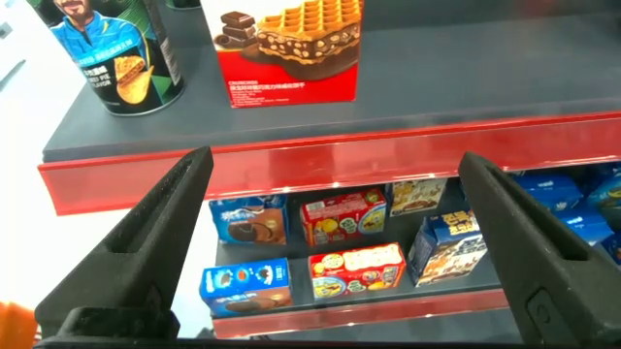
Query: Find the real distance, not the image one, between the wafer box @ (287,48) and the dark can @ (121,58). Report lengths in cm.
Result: roughly 11.0 cm
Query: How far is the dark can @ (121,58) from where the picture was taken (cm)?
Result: roughly 20.7 cm
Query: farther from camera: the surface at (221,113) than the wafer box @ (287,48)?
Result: yes
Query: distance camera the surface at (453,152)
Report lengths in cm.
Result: roughly 23.3 cm
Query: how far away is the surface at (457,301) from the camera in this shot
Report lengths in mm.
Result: roughly 547 mm
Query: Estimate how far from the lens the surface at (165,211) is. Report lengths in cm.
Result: roughly 9.2 cm
